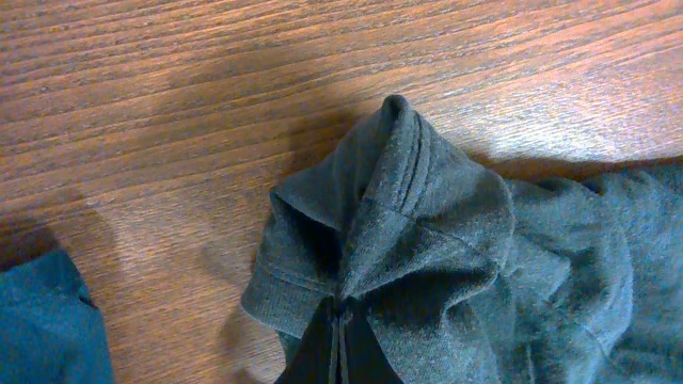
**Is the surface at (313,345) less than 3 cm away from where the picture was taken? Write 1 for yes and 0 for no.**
0

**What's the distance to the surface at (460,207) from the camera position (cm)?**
12.0

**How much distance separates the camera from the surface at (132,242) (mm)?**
132

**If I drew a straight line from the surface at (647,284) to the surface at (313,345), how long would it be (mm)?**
202

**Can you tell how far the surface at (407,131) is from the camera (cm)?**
10.9

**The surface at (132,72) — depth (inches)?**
4.7

